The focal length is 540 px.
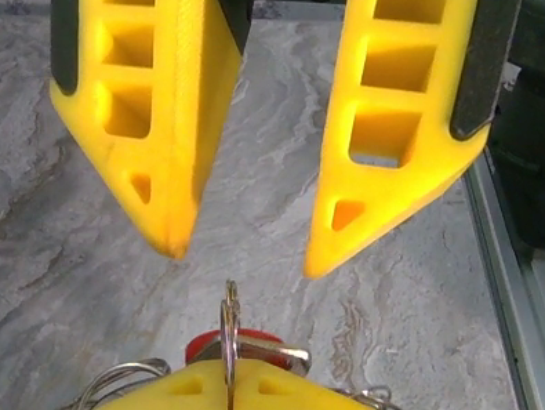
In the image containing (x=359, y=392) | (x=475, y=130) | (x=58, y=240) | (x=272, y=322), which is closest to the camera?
(x=475, y=130)

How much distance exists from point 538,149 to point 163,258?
10.34 inches

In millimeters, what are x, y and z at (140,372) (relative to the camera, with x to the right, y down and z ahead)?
(-71, 90, 287)

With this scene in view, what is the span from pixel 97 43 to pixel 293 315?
0.24 meters

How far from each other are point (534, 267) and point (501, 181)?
69mm

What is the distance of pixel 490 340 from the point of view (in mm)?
309

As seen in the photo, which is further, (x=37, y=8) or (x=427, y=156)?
(x=37, y=8)

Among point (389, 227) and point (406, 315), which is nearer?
point (389, 227)

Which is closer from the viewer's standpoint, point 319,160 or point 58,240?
point 58,240

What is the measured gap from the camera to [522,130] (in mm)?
383

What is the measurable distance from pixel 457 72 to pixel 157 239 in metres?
0.06

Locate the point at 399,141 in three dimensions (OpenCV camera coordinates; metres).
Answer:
(0.023, -0.011, 0.099)

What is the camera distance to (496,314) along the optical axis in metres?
0.32

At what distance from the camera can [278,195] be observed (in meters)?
0.39

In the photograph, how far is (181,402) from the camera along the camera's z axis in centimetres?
7.5

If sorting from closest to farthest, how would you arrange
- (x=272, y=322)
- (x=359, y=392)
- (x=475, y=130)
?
(x=475, y=130), (x=359, y=392), (x=272, y=322)

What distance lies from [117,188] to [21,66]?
511mm

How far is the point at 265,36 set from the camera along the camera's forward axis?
578mm

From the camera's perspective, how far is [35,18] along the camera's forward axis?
2.041ft

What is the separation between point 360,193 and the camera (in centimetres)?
9.4

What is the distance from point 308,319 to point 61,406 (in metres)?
0.14

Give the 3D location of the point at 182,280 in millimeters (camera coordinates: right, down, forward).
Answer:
(-56, 47, 334)

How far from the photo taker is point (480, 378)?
0.29 m
